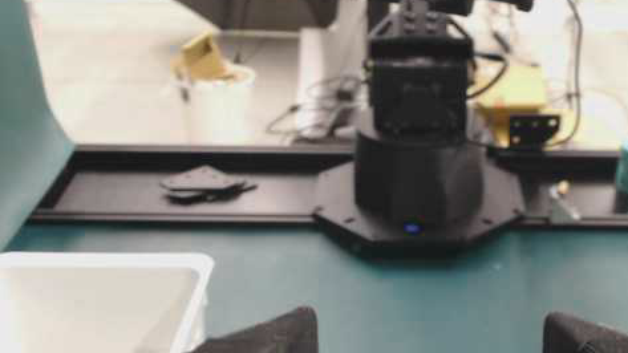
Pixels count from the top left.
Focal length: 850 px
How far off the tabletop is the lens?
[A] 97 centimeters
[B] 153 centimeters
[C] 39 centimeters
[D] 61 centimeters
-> [C] 39 centimeters
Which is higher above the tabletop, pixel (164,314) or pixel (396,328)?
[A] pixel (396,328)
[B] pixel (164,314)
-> [B] pixel (164,314)
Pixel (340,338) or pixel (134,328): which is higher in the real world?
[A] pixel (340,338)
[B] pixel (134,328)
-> [B] pixel (134,328)
